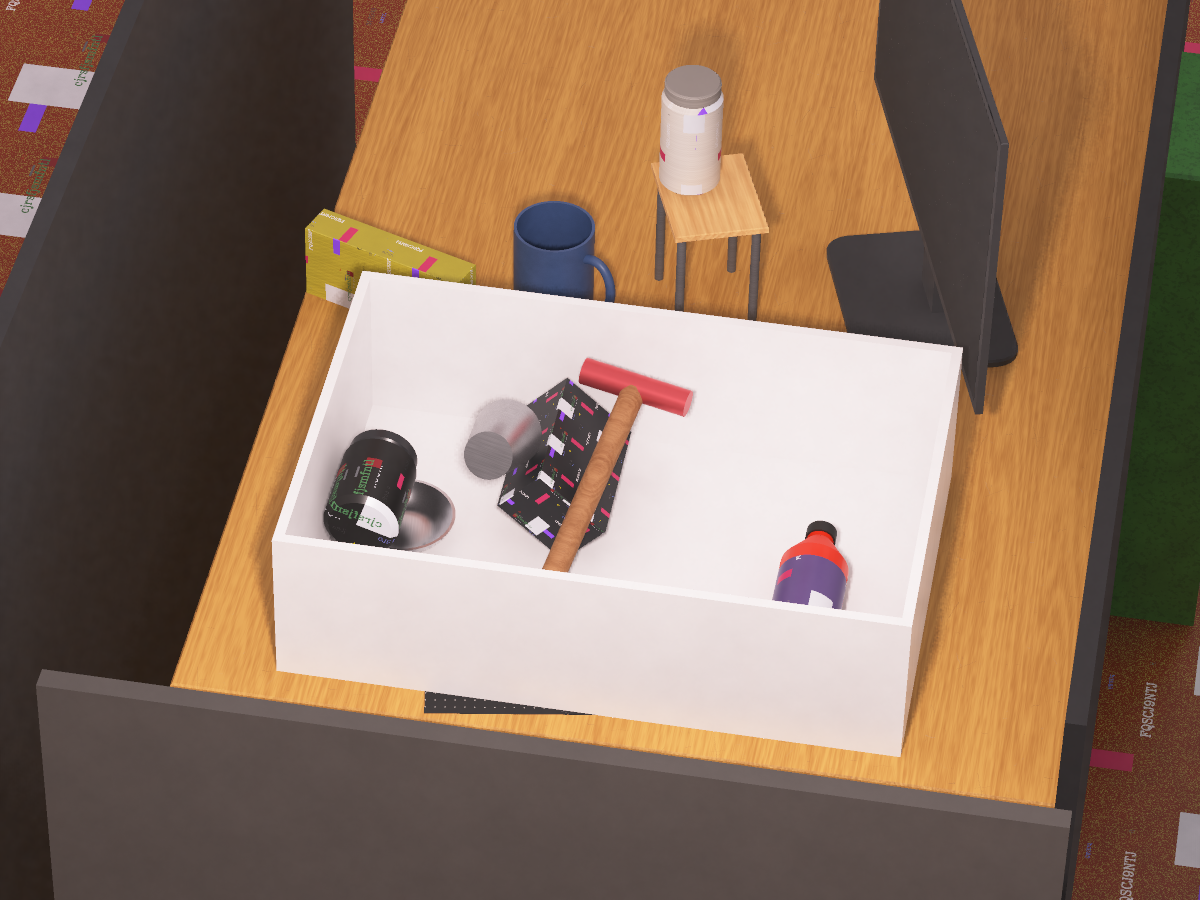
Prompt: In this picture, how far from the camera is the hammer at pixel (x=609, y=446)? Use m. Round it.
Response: 4.6

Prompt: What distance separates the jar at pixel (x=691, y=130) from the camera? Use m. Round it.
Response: 4.8

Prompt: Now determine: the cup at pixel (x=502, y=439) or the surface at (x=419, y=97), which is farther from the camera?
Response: surface at (x=419, y=97)

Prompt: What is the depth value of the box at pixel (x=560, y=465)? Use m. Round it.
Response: 4.6

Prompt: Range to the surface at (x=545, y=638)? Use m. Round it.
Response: 4.4

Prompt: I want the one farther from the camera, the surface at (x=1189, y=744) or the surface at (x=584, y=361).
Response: surface at (x=1189, y=744)

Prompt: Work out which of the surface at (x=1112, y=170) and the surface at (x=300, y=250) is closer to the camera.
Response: surface at (x=1112, y=170)

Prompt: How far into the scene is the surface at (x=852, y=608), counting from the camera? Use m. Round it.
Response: 4.6

